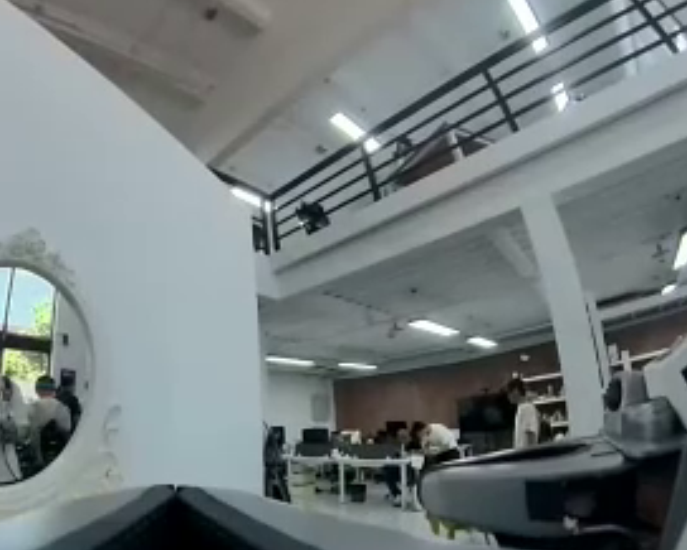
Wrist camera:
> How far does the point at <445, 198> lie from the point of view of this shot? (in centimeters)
Approx. 313.7 cm.
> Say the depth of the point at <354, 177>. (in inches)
Approx. 157.0 in.
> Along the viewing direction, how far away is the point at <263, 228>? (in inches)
Approx. 168.6 in.
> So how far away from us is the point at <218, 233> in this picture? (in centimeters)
Approx. 144.0 cm.
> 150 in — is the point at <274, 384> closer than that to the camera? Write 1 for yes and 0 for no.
0
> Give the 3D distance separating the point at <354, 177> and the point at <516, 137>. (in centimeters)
Approx. 161.9 cm.
